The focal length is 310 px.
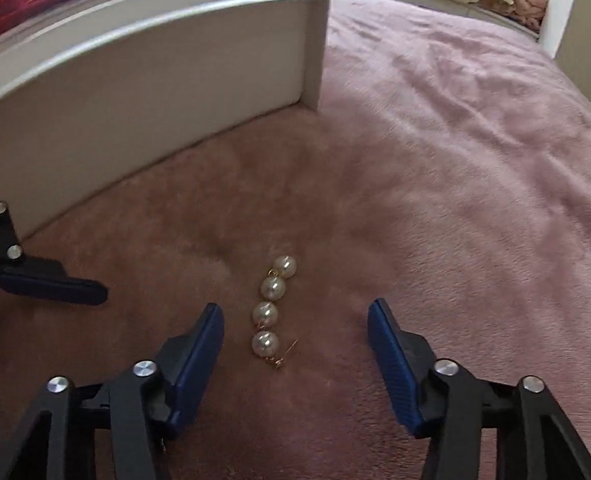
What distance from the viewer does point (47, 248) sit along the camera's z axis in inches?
5.81

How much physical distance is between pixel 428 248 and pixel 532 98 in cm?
23.0

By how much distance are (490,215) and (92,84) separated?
0.241m

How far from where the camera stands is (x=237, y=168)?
0.638ft

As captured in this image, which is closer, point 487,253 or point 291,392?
point 291,392

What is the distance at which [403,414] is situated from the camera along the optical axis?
0.073 meters

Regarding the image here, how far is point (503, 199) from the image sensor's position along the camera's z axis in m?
0.173

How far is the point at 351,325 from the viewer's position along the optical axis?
0.130 meters

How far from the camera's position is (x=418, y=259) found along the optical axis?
0.485 feet

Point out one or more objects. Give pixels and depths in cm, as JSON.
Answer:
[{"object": "white open-topped box", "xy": [135, 91], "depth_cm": 14.8}]

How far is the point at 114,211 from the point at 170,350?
0.120 metres

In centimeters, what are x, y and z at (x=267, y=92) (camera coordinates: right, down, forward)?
(-2.2, -11.2, 21.8)

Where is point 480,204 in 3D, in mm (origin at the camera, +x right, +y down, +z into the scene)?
(116, -21, 171)

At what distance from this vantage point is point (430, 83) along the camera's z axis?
278 millimetres

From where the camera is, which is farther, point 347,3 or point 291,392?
point 347,3

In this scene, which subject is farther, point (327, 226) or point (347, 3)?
point (347, 3)

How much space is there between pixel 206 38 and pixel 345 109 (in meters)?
0.127

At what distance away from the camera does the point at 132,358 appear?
0.121 metres
